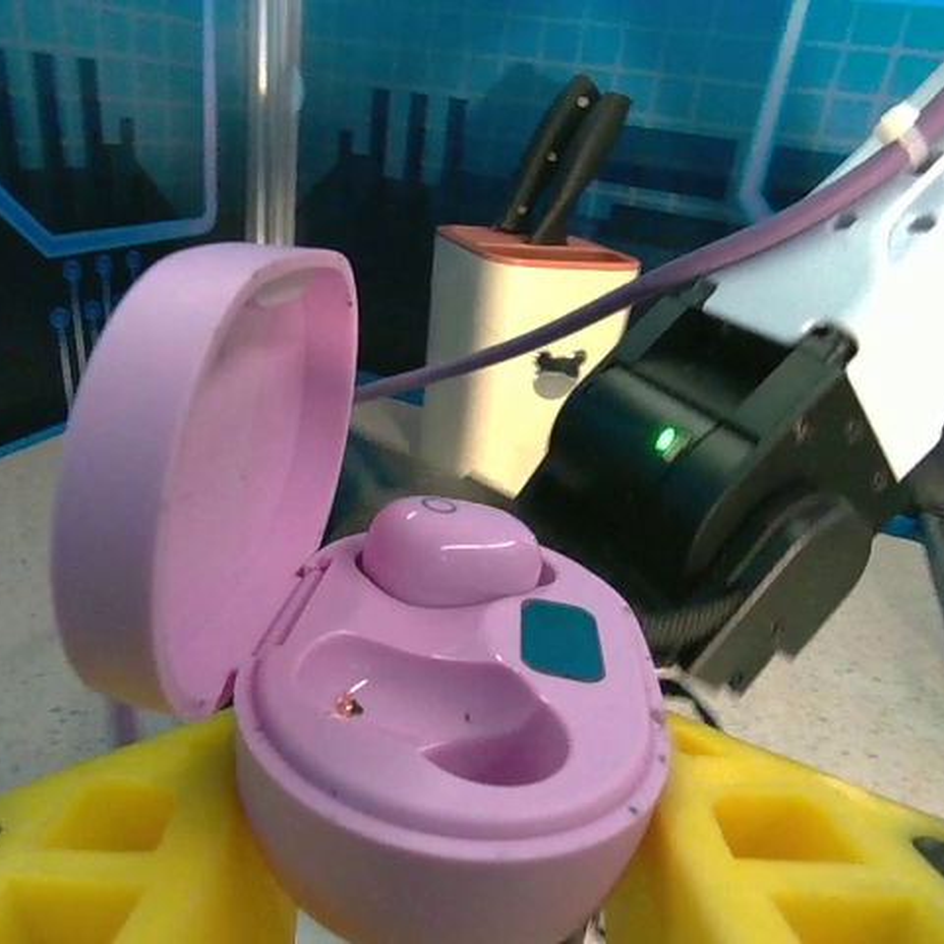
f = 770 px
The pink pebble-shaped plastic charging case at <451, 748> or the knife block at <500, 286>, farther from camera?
My answer is the knife block.
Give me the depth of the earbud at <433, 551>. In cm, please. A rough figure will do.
8 cm from the camera.
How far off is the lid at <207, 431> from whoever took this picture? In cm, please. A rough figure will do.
The lid at <207, 431> sits about 7 cm away.
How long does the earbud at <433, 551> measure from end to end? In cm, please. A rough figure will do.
Around 2 cm, longest side.
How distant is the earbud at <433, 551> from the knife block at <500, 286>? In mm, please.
About 476 mm apart.
